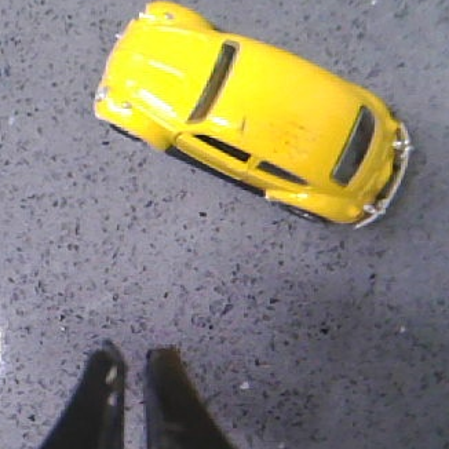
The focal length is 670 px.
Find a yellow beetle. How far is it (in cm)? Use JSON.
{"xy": [226, 102], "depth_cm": 21.3}
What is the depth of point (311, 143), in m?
0.212
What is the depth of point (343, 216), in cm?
23.3
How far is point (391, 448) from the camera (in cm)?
24.3
